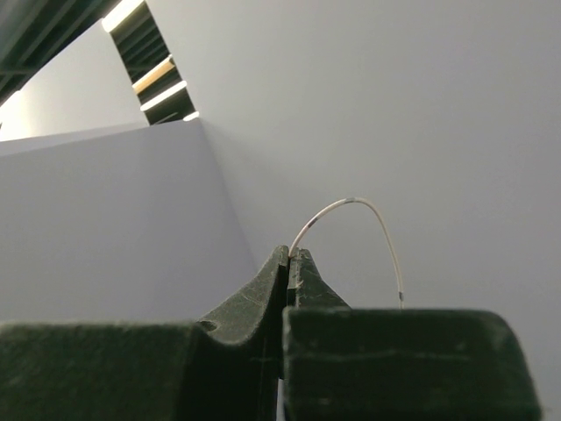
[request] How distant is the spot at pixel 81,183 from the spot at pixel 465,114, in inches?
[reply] Around 28.0 inches.
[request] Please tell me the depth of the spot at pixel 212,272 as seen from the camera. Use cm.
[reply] Around 92.5 centimeters.
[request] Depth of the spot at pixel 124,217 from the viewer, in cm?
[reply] Around 81.9 centimeters.
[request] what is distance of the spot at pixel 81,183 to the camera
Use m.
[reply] Around 0.780 meters.
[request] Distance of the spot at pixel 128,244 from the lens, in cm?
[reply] Around 81.6 centimeters.
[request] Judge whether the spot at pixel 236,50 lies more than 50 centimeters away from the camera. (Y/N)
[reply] Y.
